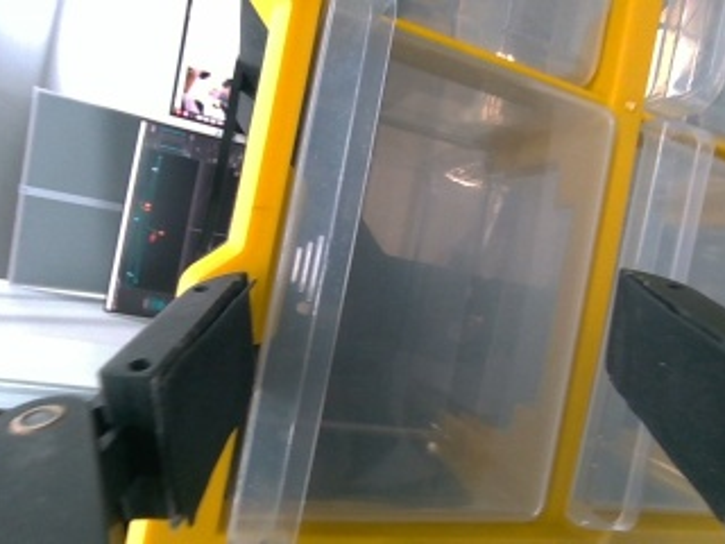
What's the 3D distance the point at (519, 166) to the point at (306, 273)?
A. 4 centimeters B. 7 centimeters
B
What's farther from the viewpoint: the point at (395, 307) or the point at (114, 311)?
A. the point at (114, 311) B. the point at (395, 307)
A
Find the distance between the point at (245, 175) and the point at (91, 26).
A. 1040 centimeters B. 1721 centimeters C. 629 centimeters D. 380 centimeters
D
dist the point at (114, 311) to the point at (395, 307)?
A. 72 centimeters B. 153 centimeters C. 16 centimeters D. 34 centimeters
B
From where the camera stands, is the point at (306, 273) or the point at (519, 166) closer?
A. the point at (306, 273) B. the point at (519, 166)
A
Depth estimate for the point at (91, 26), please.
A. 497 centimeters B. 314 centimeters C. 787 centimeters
B
